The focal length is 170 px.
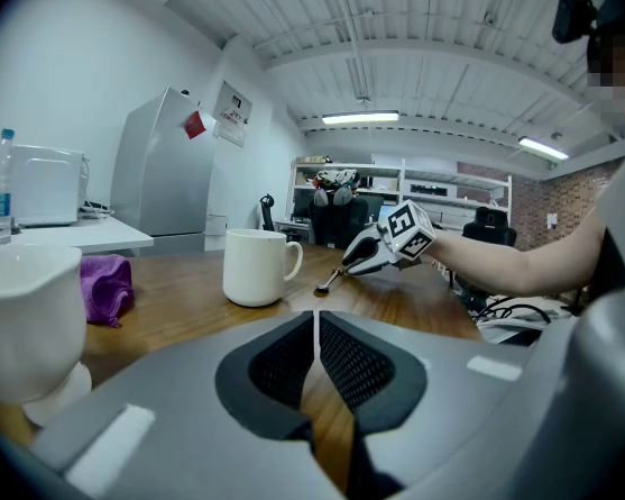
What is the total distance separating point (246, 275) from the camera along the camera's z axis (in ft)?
0.66

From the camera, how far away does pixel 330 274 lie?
1.248 feet

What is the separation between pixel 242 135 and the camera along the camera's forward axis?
1.61m

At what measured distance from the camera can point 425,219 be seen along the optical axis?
244 mm

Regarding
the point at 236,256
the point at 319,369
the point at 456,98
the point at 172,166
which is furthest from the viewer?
the point at 456,98

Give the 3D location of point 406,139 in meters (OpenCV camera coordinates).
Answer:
(1.738, -2.026, 2.478)

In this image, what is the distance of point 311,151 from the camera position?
10.455 feet

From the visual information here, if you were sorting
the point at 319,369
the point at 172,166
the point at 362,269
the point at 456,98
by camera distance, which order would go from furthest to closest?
the point at 456,98
the point at 172,166
the point at 362,269
the point at 319,369

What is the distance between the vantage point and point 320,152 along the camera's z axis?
314.1 centimetres

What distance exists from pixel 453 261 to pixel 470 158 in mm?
3611

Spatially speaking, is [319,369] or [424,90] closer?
[319,369]

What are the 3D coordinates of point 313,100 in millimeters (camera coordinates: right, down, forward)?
(-21, -2544, 2270)

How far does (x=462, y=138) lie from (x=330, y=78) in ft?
8.64

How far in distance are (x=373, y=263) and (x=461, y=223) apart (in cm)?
306.8

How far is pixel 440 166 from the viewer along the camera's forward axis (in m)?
2.36

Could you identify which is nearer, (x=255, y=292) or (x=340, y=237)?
(x=255, y=292)

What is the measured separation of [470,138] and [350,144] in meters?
2.42

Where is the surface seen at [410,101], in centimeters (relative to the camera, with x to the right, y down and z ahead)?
(153.0, -233.8, 184.4)

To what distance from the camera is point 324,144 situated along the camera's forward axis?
3.07 m

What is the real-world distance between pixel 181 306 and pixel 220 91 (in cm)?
197.9

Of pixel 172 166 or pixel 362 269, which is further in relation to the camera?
pixel 172 166

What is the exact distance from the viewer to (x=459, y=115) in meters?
1.73

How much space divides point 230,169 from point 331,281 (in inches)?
70.99
